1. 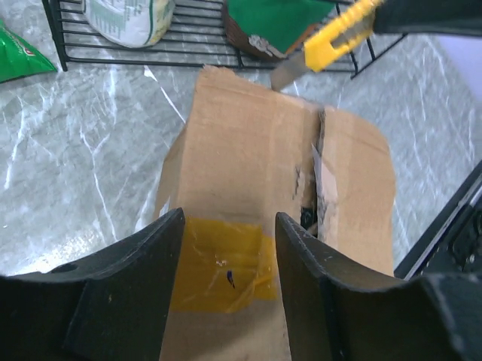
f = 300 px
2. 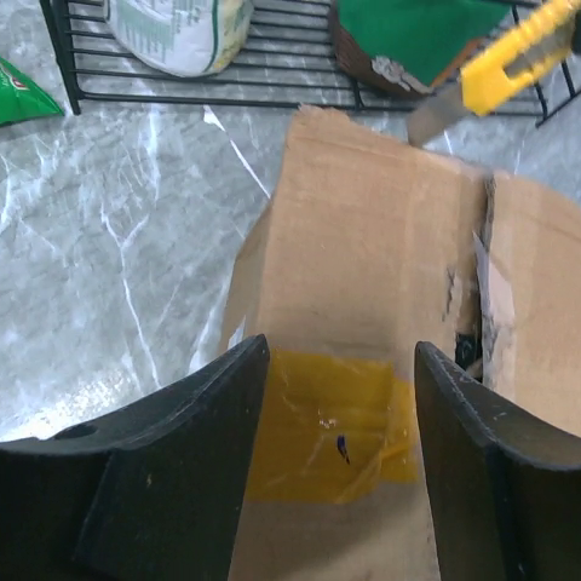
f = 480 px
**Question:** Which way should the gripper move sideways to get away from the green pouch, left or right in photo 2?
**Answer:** right

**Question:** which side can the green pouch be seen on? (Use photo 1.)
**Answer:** left

